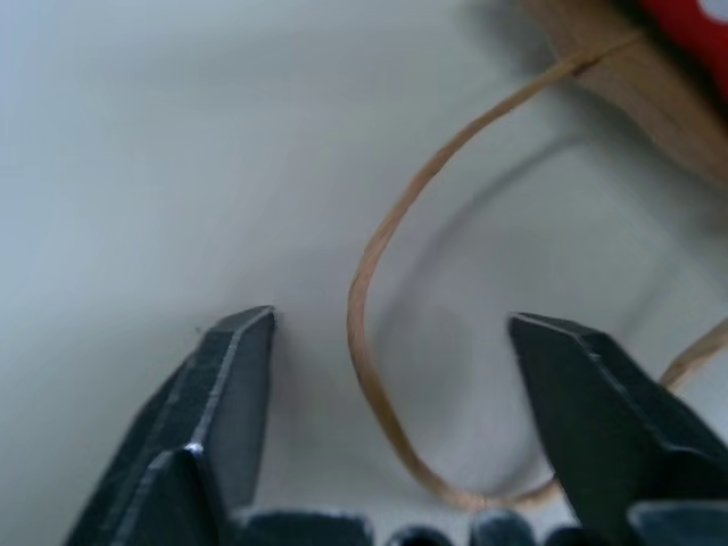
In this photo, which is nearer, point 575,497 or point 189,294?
point 575,497

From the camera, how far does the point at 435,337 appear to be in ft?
0.353

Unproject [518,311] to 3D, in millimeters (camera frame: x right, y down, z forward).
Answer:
(41, 10, 114)

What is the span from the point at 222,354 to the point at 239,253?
0.133ft

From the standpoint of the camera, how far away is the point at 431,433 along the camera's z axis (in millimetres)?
100

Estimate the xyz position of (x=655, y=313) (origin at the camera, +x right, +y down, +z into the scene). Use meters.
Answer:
(0.079, 0.011, 0.118)

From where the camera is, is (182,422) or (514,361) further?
(514,361)

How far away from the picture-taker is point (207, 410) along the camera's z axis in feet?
0.208

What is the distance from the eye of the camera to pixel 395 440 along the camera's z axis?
98 mm

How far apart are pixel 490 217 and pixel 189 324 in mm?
81

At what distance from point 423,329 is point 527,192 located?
0.050 meters

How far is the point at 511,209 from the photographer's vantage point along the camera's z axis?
0.399 ft

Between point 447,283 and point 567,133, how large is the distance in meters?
0.061

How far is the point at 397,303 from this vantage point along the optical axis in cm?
10.8

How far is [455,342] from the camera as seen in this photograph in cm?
10.8

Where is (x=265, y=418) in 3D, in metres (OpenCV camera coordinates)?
(-0.017, 0.027, 0.083)

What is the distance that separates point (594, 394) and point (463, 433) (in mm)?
37

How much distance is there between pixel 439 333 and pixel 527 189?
1.95 inches

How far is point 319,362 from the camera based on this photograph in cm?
10.2

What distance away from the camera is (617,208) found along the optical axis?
12.7 centimetres

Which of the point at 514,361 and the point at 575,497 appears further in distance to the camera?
the point at 514,361
